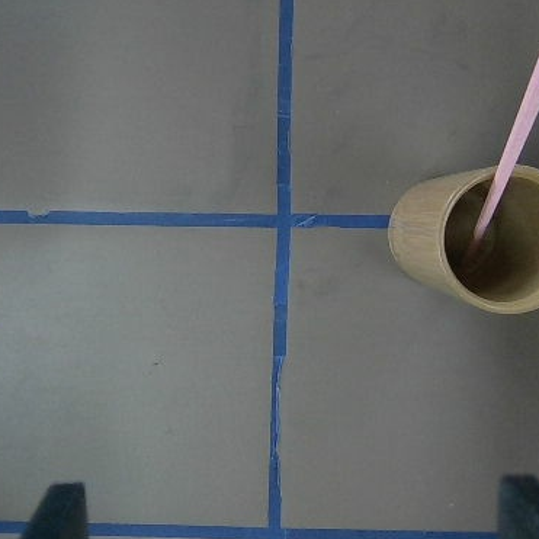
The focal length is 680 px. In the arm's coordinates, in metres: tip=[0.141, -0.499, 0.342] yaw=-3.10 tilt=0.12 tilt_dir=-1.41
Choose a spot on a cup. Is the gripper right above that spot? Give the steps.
Cup: pixel (528, 260)
Going straight down, the gripper lands at: (263, 328)
Gap right in the picture ≈ 0.166 m
Gap up in the picture ≈ 0.048 m
Picture right, in the arm's axes = (cos(yaw), sin(yaw)) = (cos(-3.10), sin(-3.10)) = (-0.999, -0.042)
Picture up, in the arm's axes = (-sin(yaw), cos(yaw)) = (0.042, -0.999)
Move = gap right × picture right + gap up × picture up = 0.166 × (-0.999, -0.042) + 0.048 × (0.042, -0.999) = (-0.164, -0.055) m
Goal = tip + move = (0.141, -0.499) + (-0.164, -0.055) = (-0.023, -0.554) m
Distance to move = √((-0.164)² + (-0.055)²) = 0.173 m
Lined up (within 0.02 m)? 0.173 ≥ 0.02, so no
